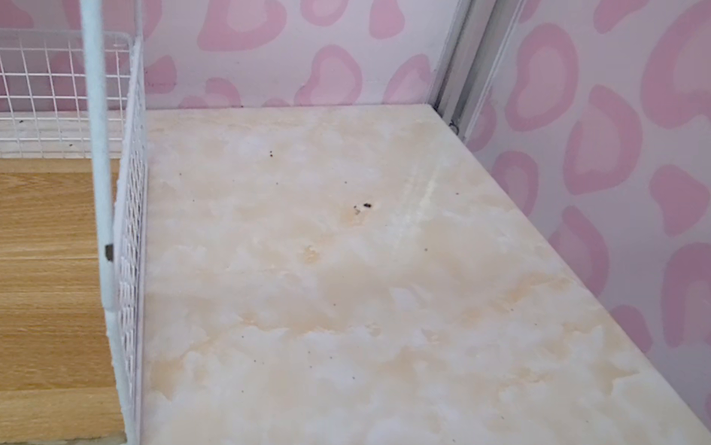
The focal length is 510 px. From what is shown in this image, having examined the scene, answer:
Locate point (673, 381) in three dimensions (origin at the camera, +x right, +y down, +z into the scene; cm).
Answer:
(18.0, 9.1, 34.9)

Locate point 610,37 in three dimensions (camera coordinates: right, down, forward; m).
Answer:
(0.154, -0.107, 0.400)

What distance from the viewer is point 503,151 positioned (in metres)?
0.479

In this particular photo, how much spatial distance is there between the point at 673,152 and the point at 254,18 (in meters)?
0.290

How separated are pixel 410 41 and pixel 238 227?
0.258 metres

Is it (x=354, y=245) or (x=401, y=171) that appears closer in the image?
(x=354, y=245)

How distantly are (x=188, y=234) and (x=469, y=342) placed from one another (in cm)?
16.0

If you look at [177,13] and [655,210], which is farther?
[177,13]

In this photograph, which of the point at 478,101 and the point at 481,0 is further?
the point at 478,101

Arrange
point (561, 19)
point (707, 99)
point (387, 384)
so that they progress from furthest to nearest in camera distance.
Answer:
point (561, 19) > point (707, 99) > point (387, 384)

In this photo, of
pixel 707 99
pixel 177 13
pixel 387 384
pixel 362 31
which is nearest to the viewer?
pixel 387 384

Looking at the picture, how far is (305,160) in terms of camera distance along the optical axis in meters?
0.374

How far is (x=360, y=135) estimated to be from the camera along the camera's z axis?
417 mm

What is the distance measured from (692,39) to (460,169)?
131 millimetres

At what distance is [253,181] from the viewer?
0.339 meters

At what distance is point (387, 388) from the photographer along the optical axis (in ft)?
0.779

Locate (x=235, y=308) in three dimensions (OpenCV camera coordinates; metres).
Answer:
(-0.061, 0.041, 0.250)

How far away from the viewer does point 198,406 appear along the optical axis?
0.665ft

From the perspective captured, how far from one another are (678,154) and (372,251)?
181 mm

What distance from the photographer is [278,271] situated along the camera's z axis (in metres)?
0.279

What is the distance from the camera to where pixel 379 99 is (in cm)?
50.3

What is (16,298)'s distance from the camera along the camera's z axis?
7.96 inches

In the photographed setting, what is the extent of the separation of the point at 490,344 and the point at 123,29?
333 mm
